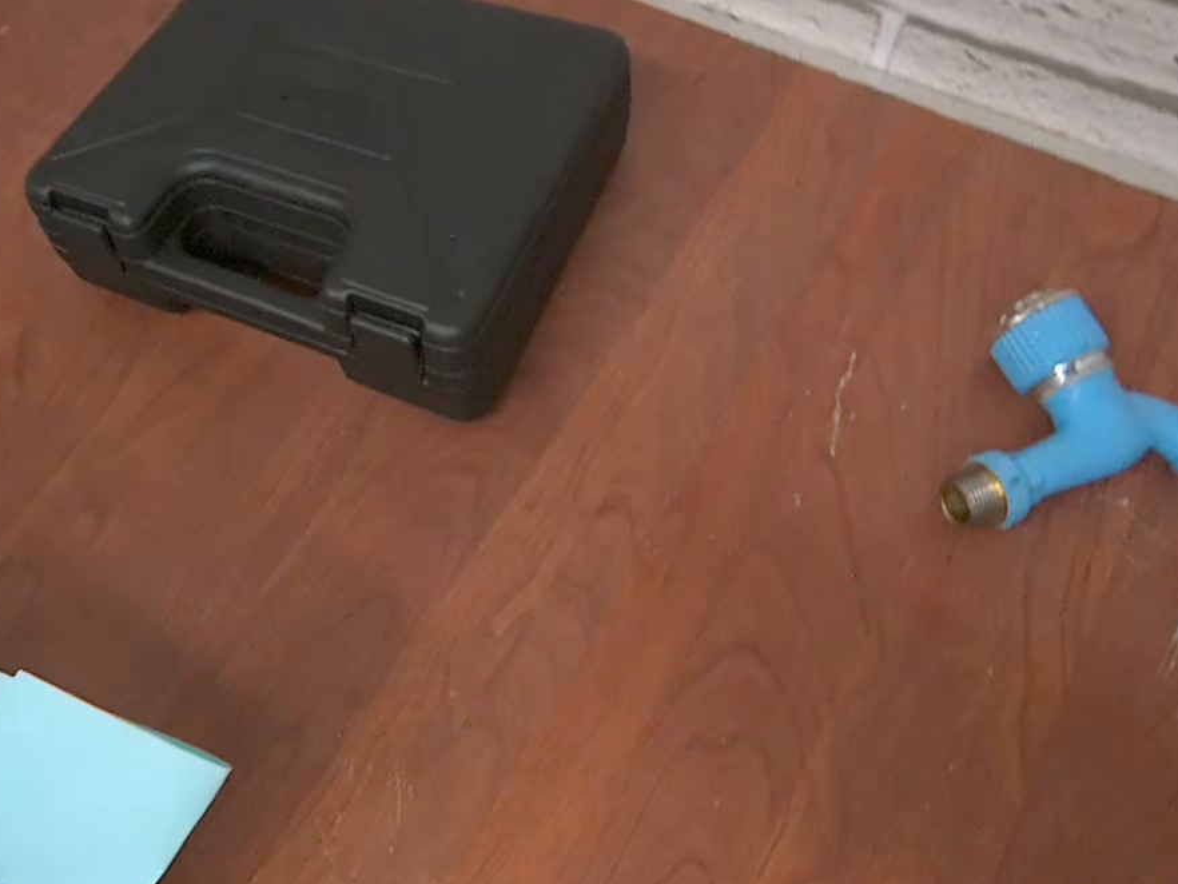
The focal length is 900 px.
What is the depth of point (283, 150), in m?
0.392
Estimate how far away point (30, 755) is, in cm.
25.6
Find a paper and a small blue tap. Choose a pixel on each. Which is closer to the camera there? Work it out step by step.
Paper: pixel (63, 801), depth ≈ 25.7 cm
Small blue tap: pixel (1051, 350), depth ≈ 35.9 cm
Comparison: 25.7 < 35.9
Closer: paper
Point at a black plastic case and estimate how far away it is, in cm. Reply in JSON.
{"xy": [338, 162], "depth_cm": 38.6}
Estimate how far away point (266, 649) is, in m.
0.360
